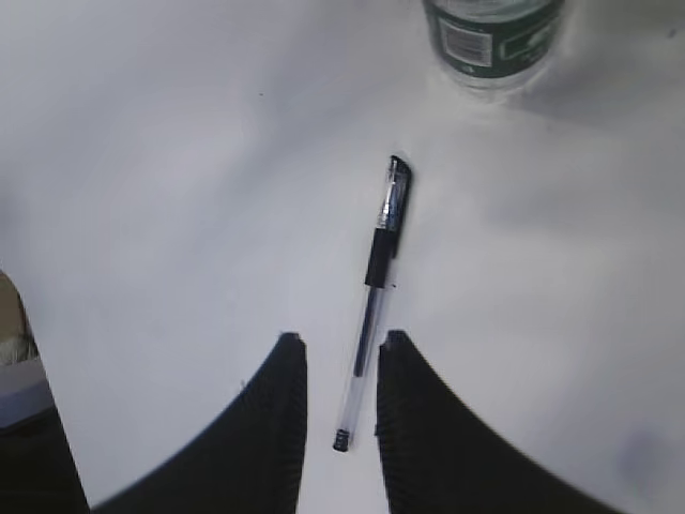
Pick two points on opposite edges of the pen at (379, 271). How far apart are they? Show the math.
True size ≈ 15.1 cm
Endpoints: (343, 450), (402, 161)
Apparent size = √((402 - 343)² + (450 - 161)²) = 295 px
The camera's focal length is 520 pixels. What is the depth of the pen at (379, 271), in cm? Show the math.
Distance from the camera = focal length · true size / apparent size = 520 · 15.1 / 295 = 26.6 cm
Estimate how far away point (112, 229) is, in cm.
32.6
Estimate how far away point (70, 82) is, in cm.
34.9
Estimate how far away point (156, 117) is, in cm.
32.7
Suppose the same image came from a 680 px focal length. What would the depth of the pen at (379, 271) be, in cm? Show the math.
Distance from the camera = focal length · true size / apparent size = 680 · 15.1 / 295 = 34.8 cm
